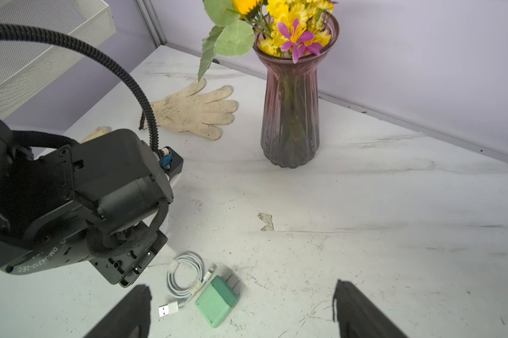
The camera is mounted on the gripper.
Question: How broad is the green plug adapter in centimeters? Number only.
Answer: 4.2

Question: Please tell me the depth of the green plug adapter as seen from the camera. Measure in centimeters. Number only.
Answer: 30.6

